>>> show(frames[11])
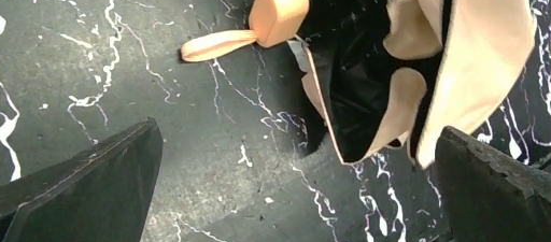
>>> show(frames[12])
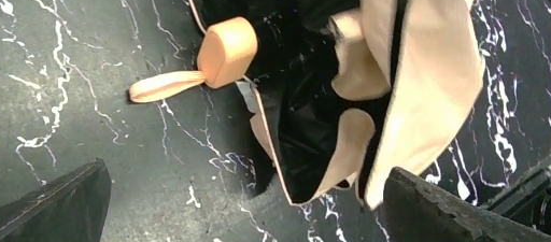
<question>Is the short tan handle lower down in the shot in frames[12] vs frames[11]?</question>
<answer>yes</answer>
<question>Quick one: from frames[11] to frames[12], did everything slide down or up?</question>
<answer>down</answer>
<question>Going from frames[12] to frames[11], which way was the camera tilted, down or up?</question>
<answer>down</answer>
